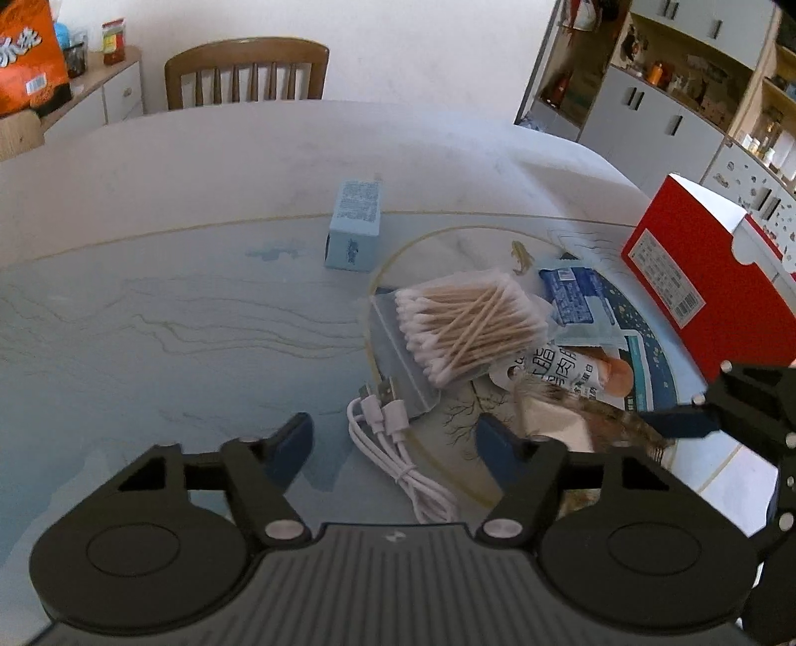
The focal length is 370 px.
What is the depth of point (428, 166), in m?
0.364
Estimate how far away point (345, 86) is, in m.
0.962
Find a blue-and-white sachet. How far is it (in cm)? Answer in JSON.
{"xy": [570, 293], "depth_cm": 24.1}
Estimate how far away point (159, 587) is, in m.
0.038
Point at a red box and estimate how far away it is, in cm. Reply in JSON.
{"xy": [697, 269], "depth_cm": 25.0}
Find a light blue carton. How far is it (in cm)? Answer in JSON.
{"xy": [356, 224], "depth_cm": 22.6}
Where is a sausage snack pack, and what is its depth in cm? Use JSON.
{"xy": [562, 370], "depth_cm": 20.3}
